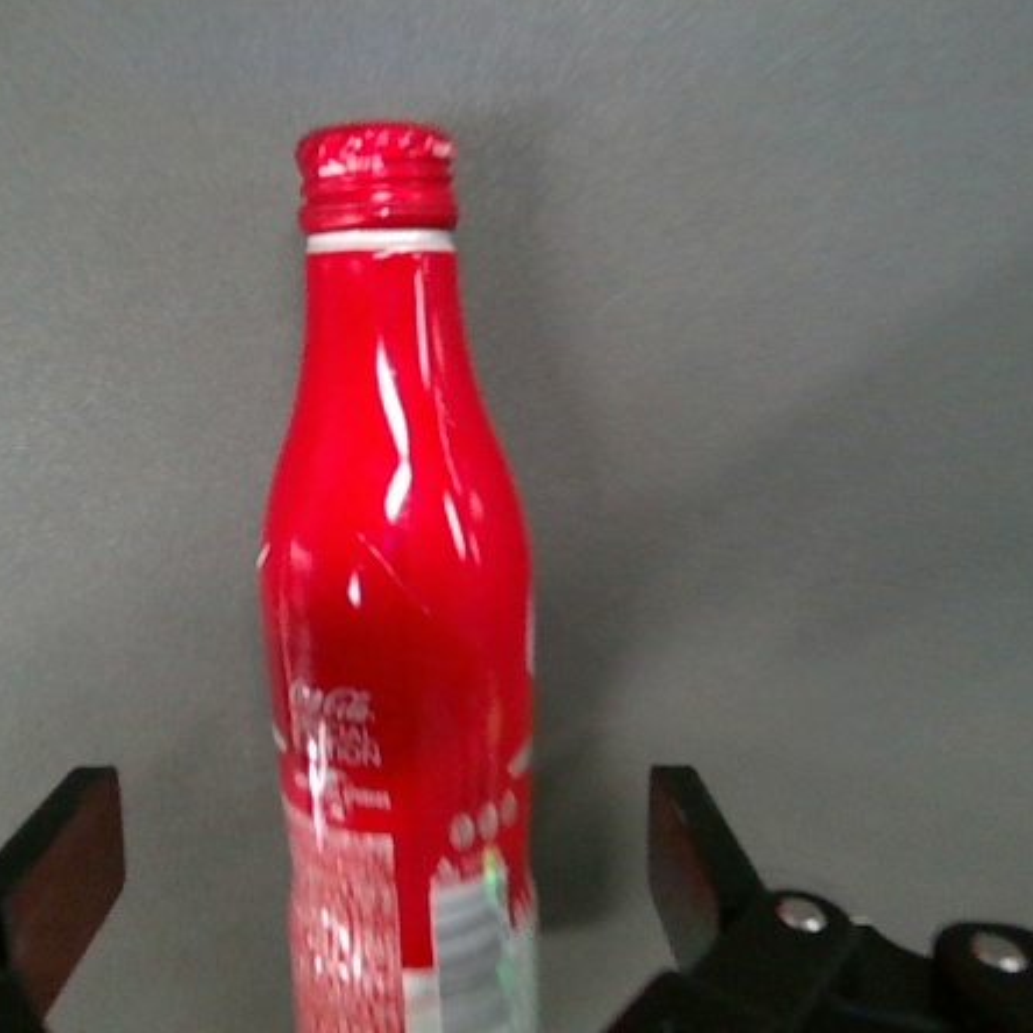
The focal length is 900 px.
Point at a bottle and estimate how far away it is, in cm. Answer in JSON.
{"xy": [373, 857], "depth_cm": 14.5}
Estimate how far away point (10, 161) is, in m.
0.18
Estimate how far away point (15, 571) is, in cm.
19.3
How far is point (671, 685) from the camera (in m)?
0.19
